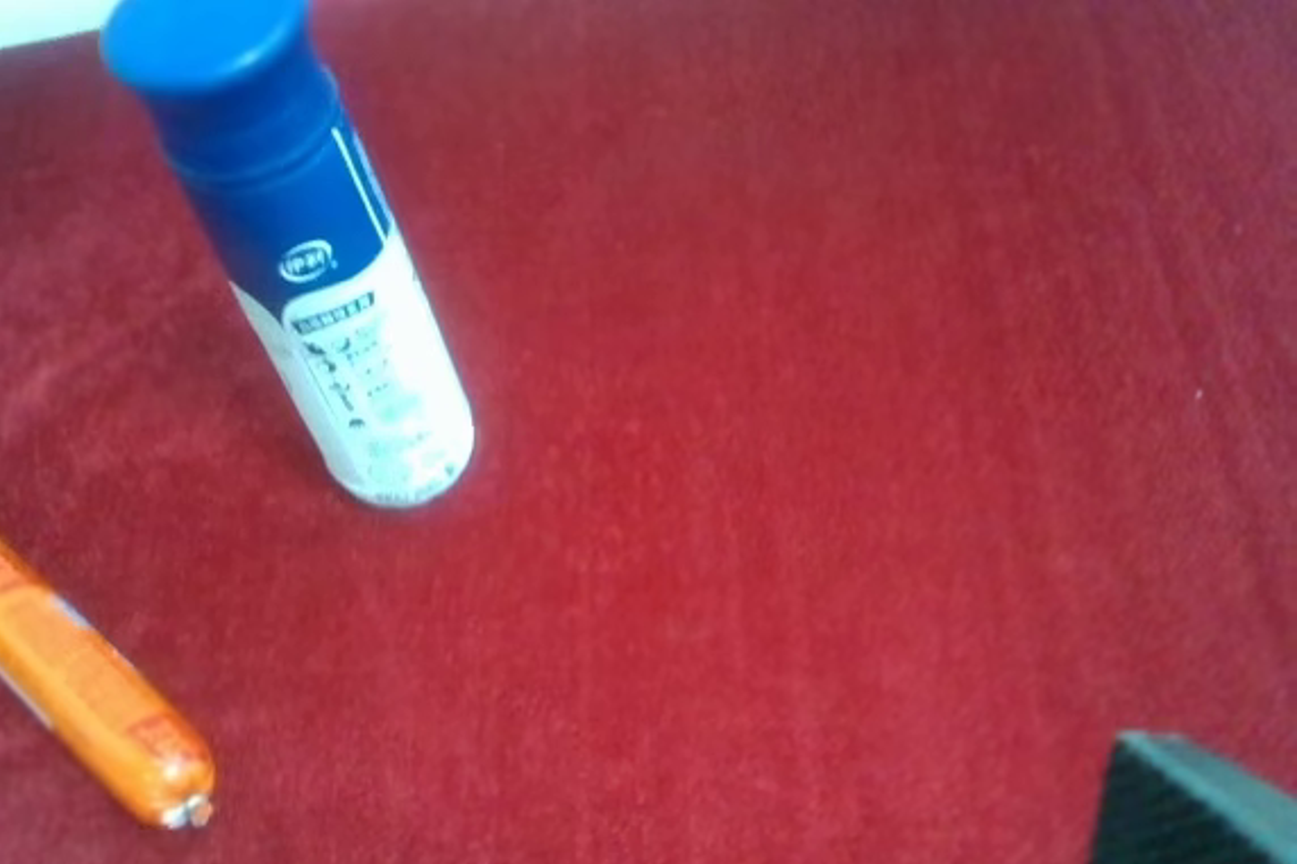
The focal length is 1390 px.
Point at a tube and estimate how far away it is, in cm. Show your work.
Location: (46, 649)
Edges: (11, 691), (82, 620)
Size in pixels = sqrt((82 - 11)^2 + (691 - 620)^2) = 100 px
Physical size: about 2.9 cm
Depth = focal length * physical size / size in pixels = 1390 * 2.9 / 100 = 40.3 cm
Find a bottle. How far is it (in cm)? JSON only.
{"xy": [311, 264], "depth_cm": 37.1}
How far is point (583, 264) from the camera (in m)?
0.51
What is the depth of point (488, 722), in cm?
42.1
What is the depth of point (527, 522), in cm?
45.6
